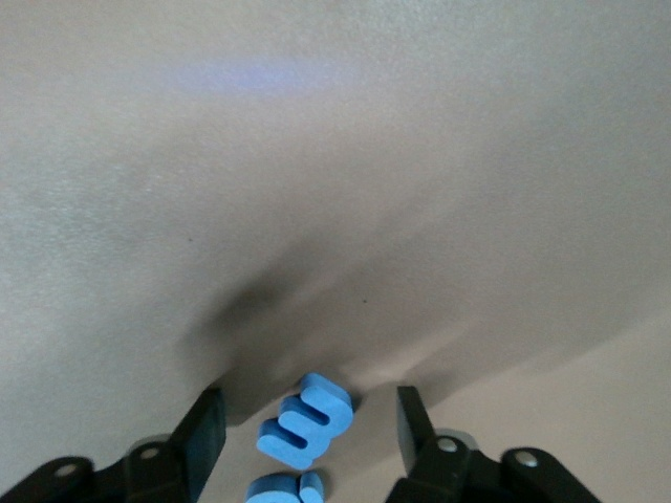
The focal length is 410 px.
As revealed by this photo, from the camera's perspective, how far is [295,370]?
0.149 meters

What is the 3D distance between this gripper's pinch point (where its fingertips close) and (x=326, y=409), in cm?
1.8

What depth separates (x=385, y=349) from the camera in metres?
0.149

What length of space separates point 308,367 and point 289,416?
1.9 cm

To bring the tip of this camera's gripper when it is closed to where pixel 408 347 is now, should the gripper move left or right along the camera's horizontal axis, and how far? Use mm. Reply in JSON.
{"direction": "right", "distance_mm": 37}

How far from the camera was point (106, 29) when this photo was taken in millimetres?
106

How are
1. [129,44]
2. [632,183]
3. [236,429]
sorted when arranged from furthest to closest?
[236,429] > [632,183] > [129,44]

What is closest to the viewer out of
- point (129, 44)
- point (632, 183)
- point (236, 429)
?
point (129, 44)

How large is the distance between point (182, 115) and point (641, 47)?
0.442 feet

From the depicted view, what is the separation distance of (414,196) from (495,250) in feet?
0.115

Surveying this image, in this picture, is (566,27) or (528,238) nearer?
(566,27)

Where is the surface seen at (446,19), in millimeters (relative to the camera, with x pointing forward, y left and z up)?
(112, -30, 65)

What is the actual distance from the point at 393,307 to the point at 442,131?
61mm

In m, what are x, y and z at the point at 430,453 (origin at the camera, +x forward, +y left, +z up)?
(0.108, -0.025, -0.053)

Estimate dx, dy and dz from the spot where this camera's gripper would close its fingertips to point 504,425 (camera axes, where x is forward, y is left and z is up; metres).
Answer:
(0.003, -0.080, -0.012)

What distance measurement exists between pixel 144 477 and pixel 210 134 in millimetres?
92

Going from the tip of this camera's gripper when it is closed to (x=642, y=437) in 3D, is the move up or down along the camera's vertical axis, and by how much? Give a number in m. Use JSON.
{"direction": "down", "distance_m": 0.021}

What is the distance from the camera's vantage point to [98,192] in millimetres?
121

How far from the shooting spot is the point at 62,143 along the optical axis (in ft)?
0.378

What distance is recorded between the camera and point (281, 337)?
0.472 feet

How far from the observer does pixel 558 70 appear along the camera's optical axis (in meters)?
0.118

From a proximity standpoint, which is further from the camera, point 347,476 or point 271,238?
point 347,476

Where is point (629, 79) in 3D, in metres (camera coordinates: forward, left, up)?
(0.121, -0.088, 0.052)

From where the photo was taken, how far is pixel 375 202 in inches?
5.07

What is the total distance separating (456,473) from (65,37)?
15.0cm

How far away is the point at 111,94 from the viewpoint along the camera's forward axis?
0.112 metres

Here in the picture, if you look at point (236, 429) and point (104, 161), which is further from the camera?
point (236, 429)
